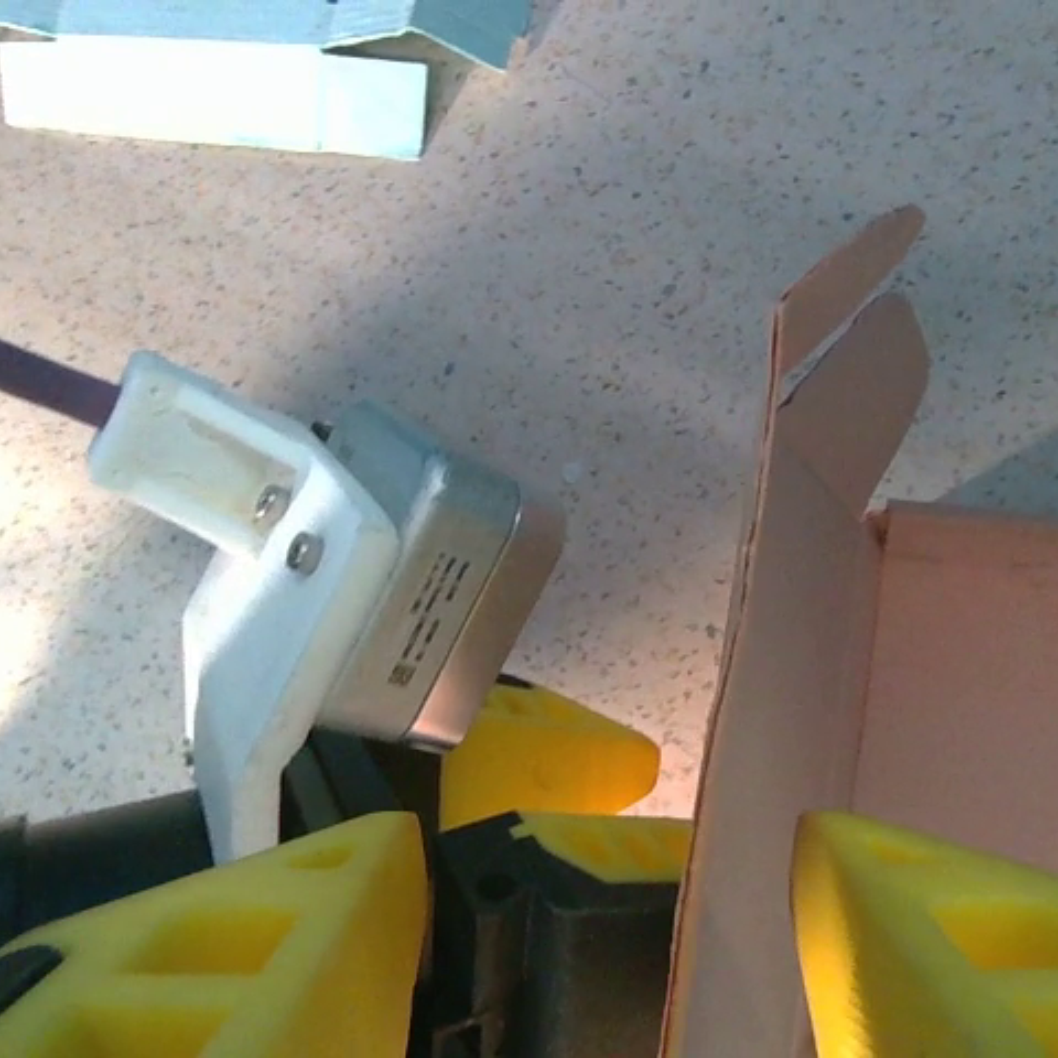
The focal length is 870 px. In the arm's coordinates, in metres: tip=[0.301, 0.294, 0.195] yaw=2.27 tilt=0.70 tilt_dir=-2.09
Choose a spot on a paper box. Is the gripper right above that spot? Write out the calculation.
Paper box: at (197, 71)
Going straight down, the gripper lands at: (771, 755)
Error right in the picture ≈ -0.219 m
Error up in the picture ≈ 0.278 m
Picture right, in the arm's axes = (cos(yaw), sin(yaw)) = (cos(2.27), sin(2.27)) = (-0.644, 0.765)
Picture up, in the arm's axes = (-sin(yaw), cos(yaw)) = (-0.765, -0.644)
Move = error right × picture right + error up × picture up = -0.219 × (-0.644, 0.765) + 0.278 × (-0.765, -0.644) = (-0.072, -0.347) m
Target = tip + move = (0.301, 0.294) + (-0.072, -0.347) = (0.229, -0.053) m
Length of the move = √((-0.072)² + (-0.347)²) = 0.354 m
Lined up (within 0.02 m)? 0.354 ≥ 0.02, so no
